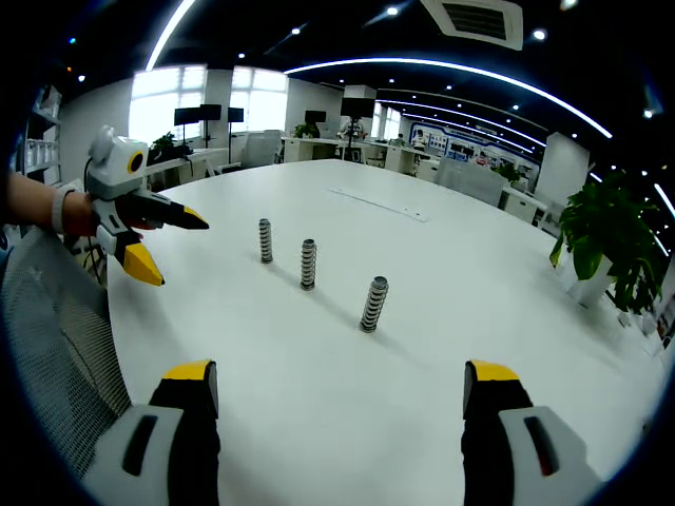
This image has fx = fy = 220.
Say which is nearer to the lens: the spot at column 224, row 240 or the spot at column 432, row 110.
Answer: It's the spot at column 224, row 240.
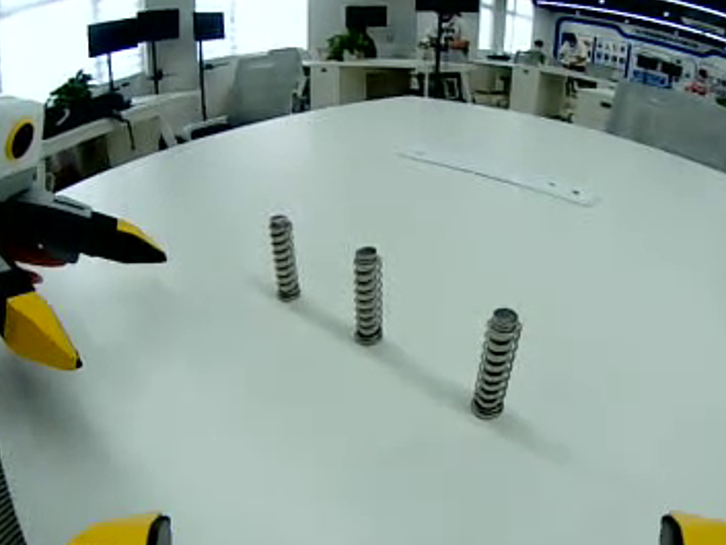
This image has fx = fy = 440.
Say which is nearer to the lens: the spot at column 465, row 21 or the spot at column 371, row 286.
Answer: It's the spot at column 371, row 286.
